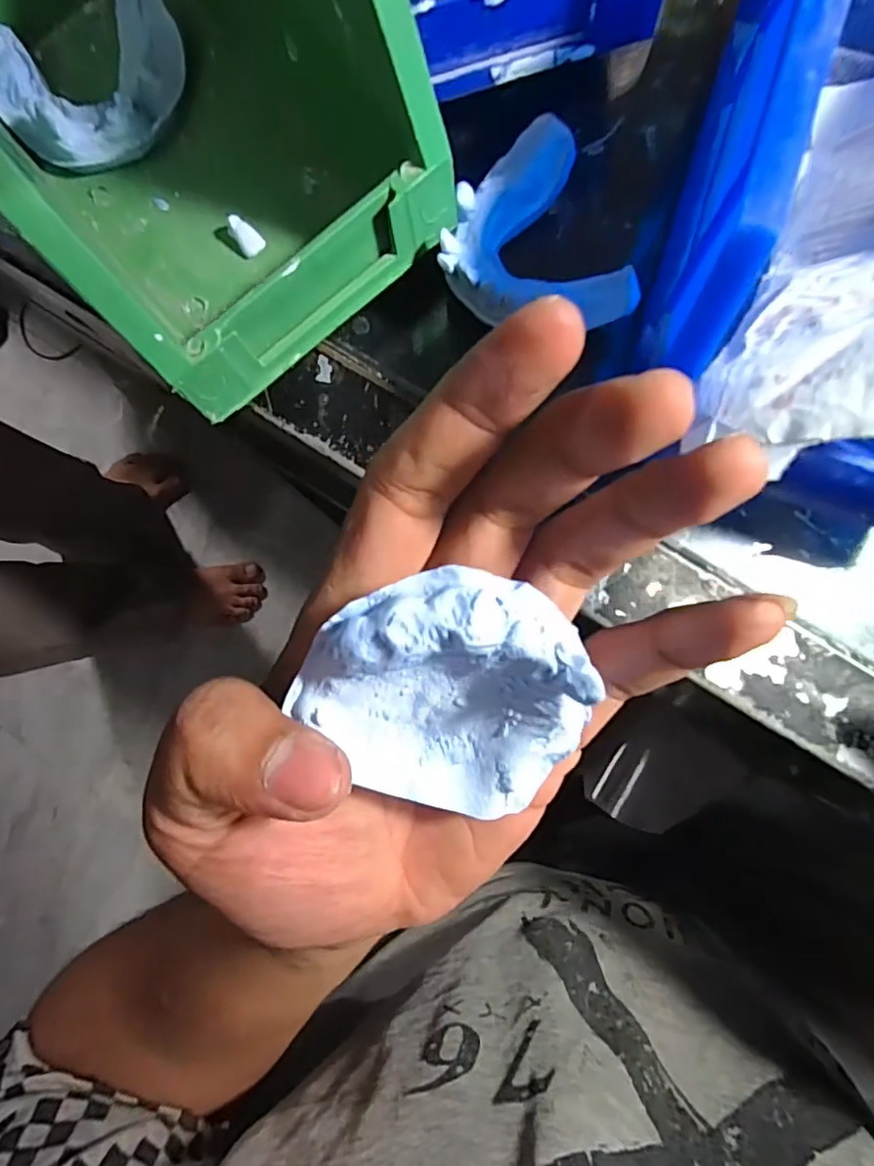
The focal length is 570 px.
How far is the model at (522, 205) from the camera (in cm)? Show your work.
Endpoints: (531, 123), (620, 319)
Real size ≈ 6.8 cm
Apparent size = √((620 − 531)² + (319 − 123)²) = 215 px
Distance from the camera = focal length × real size / apparent size = 570 × 6.8 / 215 = 18.0 cm
